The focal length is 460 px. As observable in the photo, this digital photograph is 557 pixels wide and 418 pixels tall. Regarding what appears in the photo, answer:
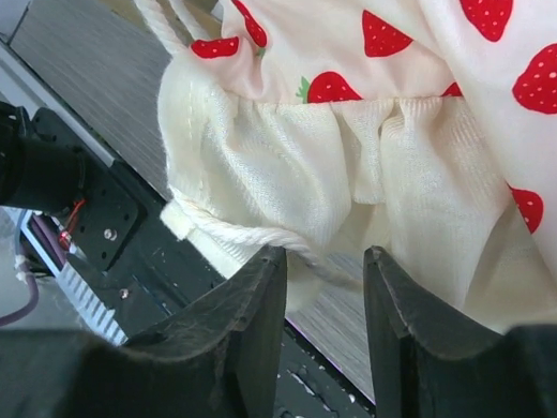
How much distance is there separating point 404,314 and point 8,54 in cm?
62.4

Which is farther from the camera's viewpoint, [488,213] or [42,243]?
[42,243]

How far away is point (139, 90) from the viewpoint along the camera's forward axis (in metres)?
0.442

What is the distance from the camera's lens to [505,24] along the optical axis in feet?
0.356

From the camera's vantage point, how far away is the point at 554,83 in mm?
105

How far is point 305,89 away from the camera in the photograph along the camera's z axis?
135 millimetres

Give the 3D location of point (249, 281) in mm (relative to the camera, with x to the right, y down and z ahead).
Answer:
(-6, 17, 110)

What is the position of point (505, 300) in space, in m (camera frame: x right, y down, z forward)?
(0.065, 0.026, 0.126)

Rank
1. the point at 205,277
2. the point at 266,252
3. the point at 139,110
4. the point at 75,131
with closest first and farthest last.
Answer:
the point at 266,252 < the point at 205,277 < the point at 139,110 < the point at 75,131

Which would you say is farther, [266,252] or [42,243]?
[42,243]

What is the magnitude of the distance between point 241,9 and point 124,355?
0.398ft

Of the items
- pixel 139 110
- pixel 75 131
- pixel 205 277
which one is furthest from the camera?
pixel 75 131

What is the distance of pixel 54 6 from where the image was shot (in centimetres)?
53.9

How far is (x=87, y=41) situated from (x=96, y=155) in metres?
0.132

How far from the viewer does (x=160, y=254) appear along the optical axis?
39.5 cm

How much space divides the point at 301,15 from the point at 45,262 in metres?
0.427

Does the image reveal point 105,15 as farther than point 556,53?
Yes

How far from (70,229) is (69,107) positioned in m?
0.135

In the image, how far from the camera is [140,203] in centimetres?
41.1

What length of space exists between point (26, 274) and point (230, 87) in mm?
421

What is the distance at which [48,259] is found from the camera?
0.475m

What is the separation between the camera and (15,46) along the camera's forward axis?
0.571m

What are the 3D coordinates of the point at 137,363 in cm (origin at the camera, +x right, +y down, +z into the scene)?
(-1.3, 1.4, 4.4)
